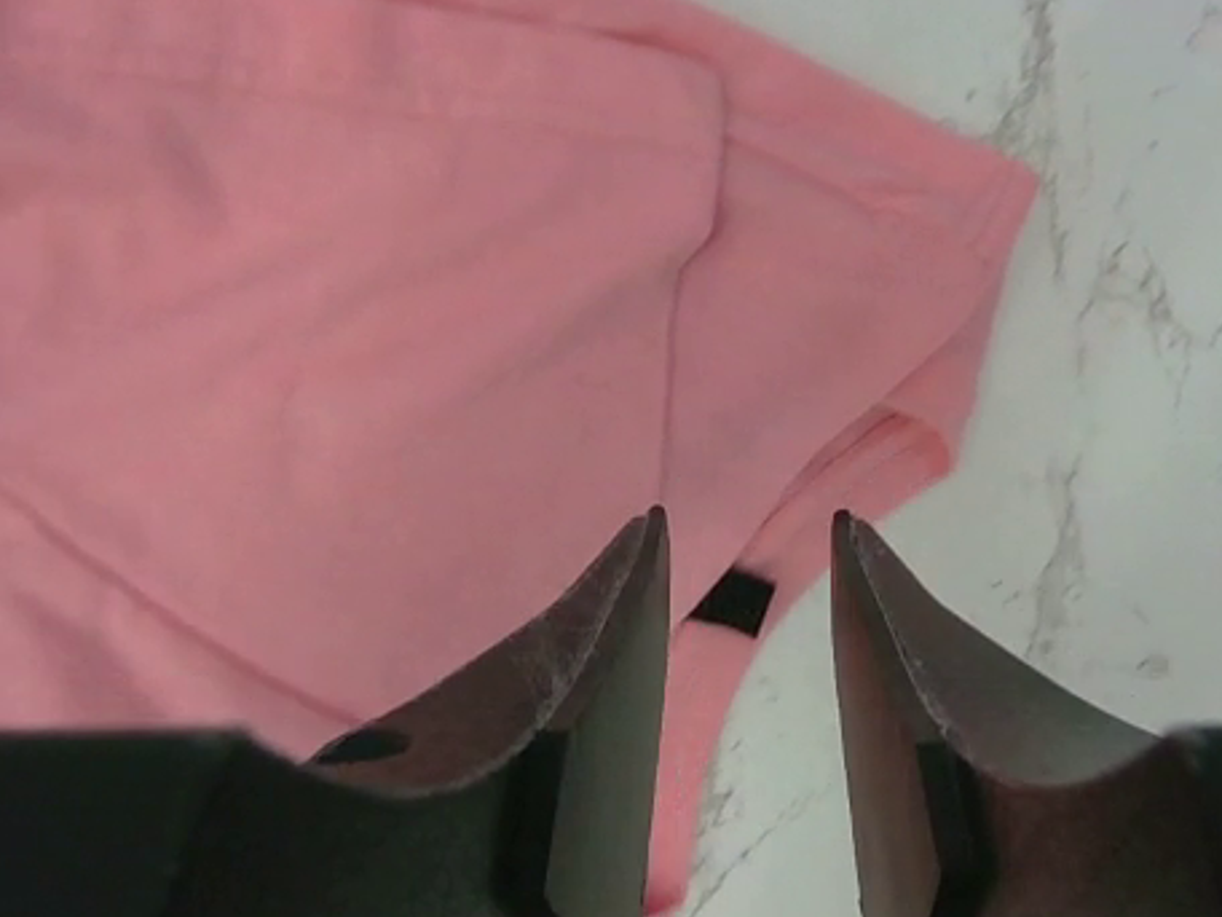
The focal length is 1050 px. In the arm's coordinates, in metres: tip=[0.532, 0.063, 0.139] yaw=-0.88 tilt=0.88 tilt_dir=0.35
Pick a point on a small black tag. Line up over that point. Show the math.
Small black tag: at (738, 604)
Where the gripper would land: (570, 462)
Gap right in the image ~ 0.044 m
Gap up in the image ~ -0.040 m
Image right, in the arm's axes = (cos(yaw), sin(yaw)) = (cos(-0.88), sin(-0.88)) = (0.637, -0.771)
Image up, in the arm's axes = (-sin(yaw), cos(yaw)) = (0.771, 0.637)
Move = gap right * image right + gap up * image up = 0.044 * (0.637, -0.771) + (-0.040) * (0.771, 0.637) = (-0.003, -0.059) m
New position = tip + move = (0.532, 0.063) + (-0.003, -0.059) = (0.529, 0.004) m
Length of the move = sqrt((-0.003)**2 + (-0.059)**2) = 0.059 m
Already lined up (within 0.02 m)? 0.059 >= 0.02, so no
